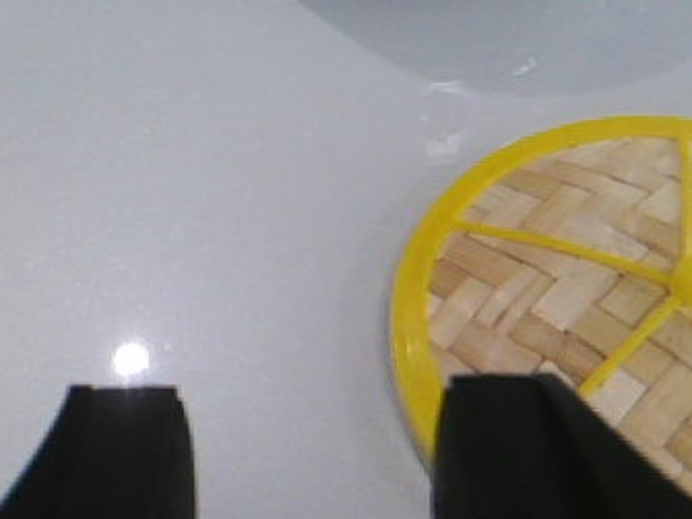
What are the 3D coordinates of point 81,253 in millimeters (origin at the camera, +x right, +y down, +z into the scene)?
(-121, -3, 463)

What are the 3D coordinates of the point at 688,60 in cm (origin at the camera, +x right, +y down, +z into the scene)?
(17.3, -10.0, 51.8)

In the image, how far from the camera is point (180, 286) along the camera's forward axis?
45.1 cm

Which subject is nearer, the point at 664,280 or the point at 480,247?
the point at 664,280

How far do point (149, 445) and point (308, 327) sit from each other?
0.342m

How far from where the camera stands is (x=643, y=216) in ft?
1.388

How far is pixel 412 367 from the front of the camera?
15.91 inches

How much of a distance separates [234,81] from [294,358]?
0.549 ft

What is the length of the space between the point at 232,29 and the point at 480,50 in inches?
5.28

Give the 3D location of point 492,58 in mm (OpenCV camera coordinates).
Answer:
(76, -104, 525)

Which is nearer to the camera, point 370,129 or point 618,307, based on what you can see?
point 618,307

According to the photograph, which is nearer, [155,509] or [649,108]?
[155,509]

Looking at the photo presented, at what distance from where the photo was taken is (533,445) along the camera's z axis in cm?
9.8

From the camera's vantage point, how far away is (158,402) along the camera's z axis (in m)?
0.101

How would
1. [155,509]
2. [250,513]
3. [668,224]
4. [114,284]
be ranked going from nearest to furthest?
[155,509] → [250,513] → [668,224] → [114,284]

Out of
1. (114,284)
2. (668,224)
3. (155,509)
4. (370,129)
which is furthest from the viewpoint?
(370,129)

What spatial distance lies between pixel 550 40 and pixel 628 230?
15.3cm

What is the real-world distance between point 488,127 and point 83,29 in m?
0.230

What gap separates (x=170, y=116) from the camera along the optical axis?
51.1cm

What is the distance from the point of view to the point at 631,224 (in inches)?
16.52

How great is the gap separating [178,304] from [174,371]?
32 mm

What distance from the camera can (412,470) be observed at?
399 mm

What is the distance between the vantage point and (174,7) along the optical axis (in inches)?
22.02
